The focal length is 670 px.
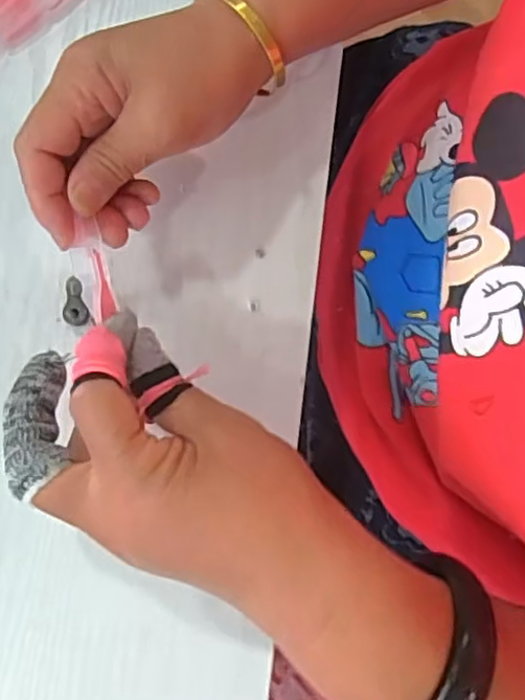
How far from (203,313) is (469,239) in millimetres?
127

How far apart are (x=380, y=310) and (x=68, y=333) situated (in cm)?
16.5

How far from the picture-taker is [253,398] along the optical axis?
328 mm

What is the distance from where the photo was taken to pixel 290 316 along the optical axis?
0.331m

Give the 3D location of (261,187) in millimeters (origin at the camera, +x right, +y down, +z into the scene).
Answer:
(0, -83, 332)

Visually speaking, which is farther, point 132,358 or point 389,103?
point 389,103

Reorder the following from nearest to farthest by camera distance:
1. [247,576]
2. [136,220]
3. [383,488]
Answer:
[247,576] → [136,220] → [383,488]

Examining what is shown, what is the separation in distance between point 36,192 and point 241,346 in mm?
125

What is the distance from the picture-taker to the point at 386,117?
0.426m

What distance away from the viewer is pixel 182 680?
0.329 meters

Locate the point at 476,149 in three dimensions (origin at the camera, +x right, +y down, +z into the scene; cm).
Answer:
(8.7, -8.3, 27.1)

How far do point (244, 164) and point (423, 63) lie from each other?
192mm

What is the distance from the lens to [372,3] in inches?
11.34

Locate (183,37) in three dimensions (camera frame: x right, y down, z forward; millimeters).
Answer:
(-30, -122, 242)

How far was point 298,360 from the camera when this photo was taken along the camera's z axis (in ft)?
1.084

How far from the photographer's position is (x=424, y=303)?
13.65 inches

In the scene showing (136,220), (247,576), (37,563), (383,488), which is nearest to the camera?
(247,576)

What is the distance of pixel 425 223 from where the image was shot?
345mm

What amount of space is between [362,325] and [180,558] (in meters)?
0.198

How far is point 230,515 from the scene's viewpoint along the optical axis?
0.235 m

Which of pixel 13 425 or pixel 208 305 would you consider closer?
pixel 13 425

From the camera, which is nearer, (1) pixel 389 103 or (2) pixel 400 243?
(2) pixel 400 243

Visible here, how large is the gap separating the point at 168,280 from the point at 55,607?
15.6cm
